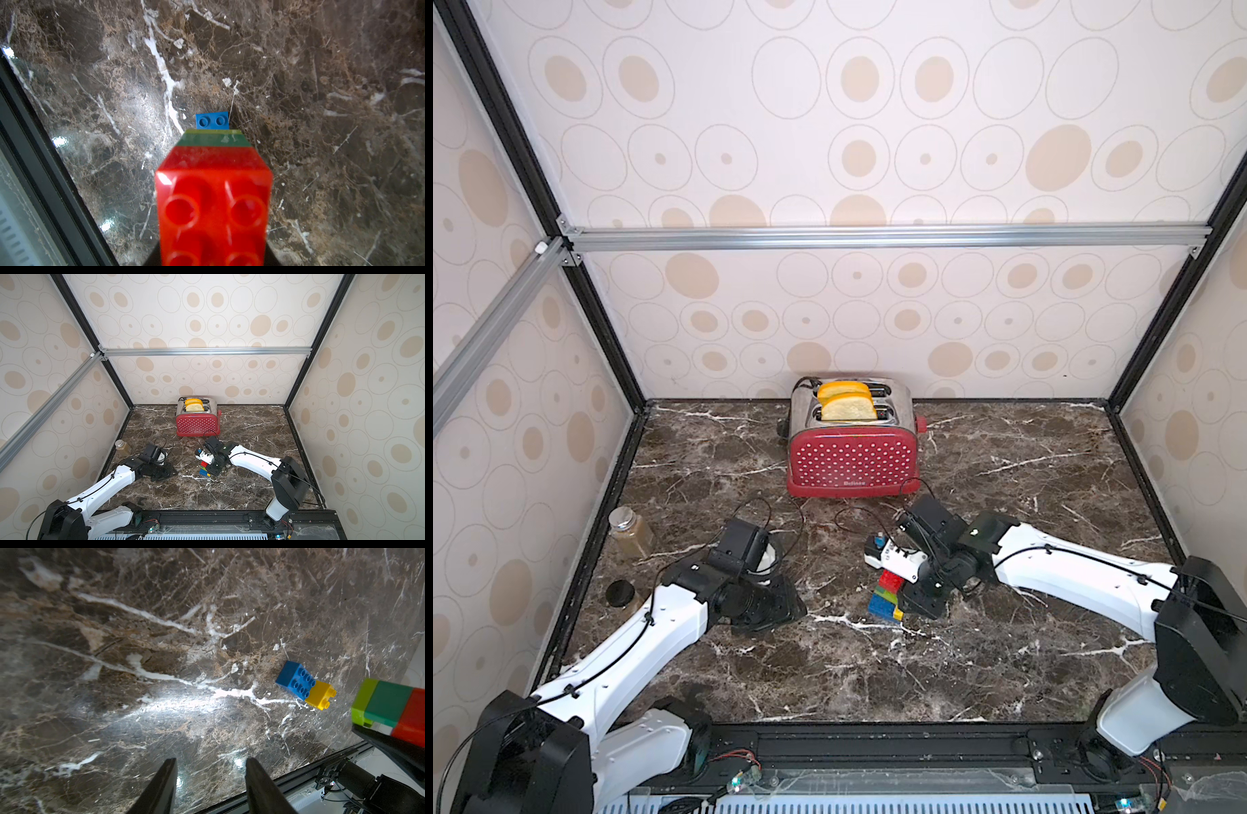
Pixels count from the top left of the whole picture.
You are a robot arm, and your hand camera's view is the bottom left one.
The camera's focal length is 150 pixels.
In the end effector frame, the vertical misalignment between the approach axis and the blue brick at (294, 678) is 6 millimeters up.
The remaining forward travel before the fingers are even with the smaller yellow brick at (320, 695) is 107 millimeters.
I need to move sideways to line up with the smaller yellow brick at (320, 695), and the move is 147 millimeters to the right.
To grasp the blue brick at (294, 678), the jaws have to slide right.
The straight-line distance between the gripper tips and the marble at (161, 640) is 95 millimeters.
